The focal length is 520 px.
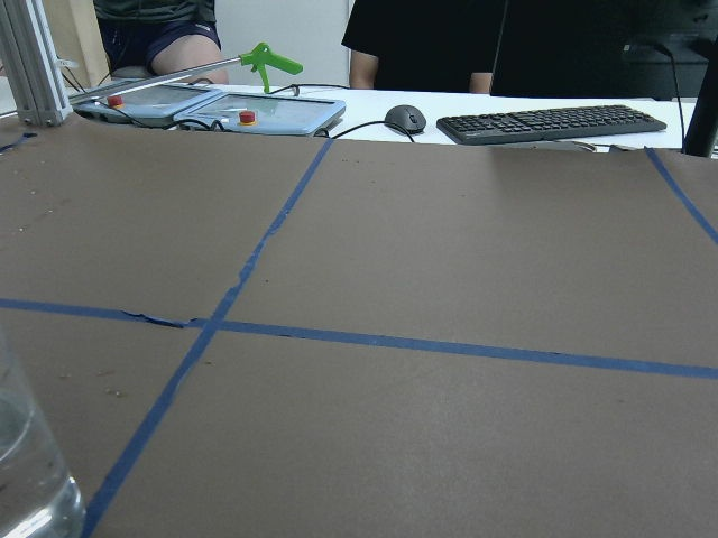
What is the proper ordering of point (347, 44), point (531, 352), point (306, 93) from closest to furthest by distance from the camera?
point (531, 352) → point (306, 93) → point (347, 44)

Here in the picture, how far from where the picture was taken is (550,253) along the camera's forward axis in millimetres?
445

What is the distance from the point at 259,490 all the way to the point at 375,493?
0.184 feet

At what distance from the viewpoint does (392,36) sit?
151.7cm

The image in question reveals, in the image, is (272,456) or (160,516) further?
(272,456)

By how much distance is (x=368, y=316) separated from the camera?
369mm

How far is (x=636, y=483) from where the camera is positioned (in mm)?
257

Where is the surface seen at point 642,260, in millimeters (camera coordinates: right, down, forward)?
(238, -6, 437)

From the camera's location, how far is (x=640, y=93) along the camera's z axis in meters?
0.752

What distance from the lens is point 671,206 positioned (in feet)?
1.728

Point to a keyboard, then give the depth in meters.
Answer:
[550,124], 1.020 meters

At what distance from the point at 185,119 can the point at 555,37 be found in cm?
67.1

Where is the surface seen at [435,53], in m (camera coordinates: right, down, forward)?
(0.220, -0.625, 1.512)

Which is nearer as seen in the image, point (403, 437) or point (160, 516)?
point (160, 516)

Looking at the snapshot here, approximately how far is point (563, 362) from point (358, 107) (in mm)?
971

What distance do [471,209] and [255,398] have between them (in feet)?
1.009

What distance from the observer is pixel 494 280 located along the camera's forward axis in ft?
1.343

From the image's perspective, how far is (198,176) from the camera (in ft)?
1.916
